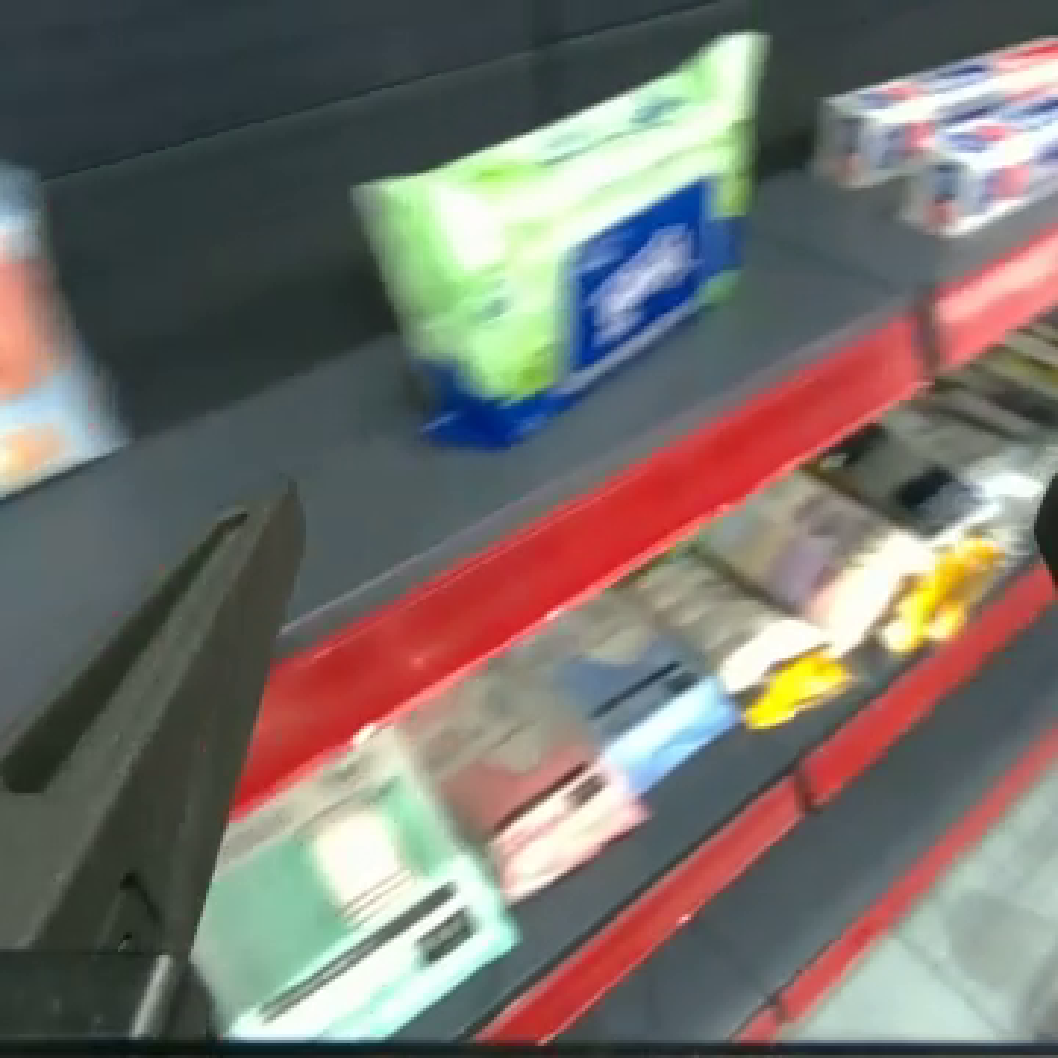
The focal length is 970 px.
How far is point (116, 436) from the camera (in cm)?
42.1
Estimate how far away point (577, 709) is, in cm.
76.7
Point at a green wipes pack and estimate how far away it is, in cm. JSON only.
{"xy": [556, 245], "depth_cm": 35.7}
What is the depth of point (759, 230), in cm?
54.0
